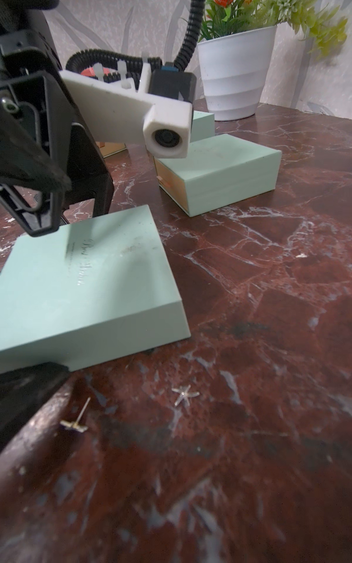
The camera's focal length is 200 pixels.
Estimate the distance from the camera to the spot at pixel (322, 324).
4.2 inches
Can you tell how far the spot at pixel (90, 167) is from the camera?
6.7 inches
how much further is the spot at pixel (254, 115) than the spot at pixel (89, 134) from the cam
10.7 inches
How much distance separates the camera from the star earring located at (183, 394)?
3.7 inches
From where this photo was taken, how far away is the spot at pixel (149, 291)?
3.6 inches
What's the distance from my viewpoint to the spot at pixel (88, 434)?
3.5 inches
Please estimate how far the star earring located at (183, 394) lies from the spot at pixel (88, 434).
1.7 inches
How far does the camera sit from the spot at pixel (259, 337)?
4.2 inches
